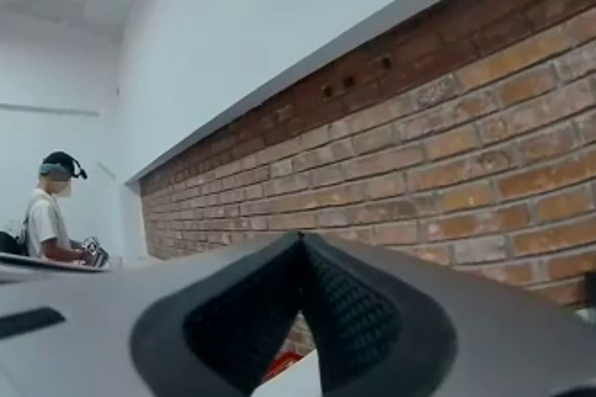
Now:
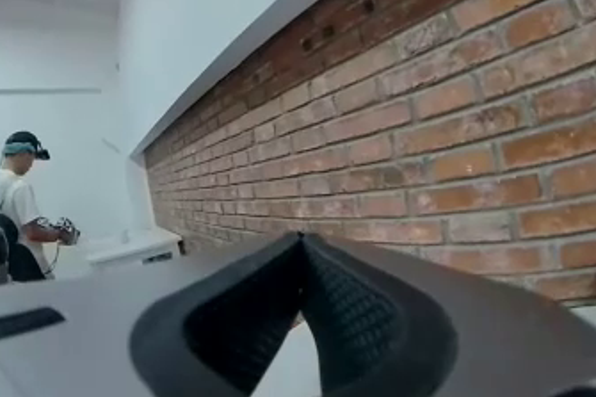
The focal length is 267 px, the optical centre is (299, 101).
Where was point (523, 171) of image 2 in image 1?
[515, 202]
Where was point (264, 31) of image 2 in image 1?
[291, 78]
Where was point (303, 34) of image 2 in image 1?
[324, 82]
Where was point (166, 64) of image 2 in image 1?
[181, 98]
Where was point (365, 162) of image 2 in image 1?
[381, 197]
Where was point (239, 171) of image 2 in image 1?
[252, 204]
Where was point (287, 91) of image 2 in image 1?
[307, 132]
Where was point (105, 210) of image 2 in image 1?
[97, 236]
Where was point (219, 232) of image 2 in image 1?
hidden
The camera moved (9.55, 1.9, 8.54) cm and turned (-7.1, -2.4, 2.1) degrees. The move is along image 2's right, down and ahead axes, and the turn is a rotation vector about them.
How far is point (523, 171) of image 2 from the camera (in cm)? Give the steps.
Match in image 1: (515, 202)
Lens distortion: too large to triangulate
Depth: about 33.9 cm
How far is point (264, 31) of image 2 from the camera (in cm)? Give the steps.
Match in image 1: (291, 78)
Lens distortion: small
With the camera's turn undone = (291, 78) rotated by (7.1, 2.4, -2.1) degrees = (301, 44)
Shift in x = 301 - 264 = 37 px
Pixels from centre = 301 - 299 = 2 px
Depth = (focal length * move right - pixels from centre * move ahead) / shift = (267 * 9.55 - 2 * 8.54) / 37 = (2549.85 - 17.08) / 37 = 2532.77 / 37 = 68.5 cm
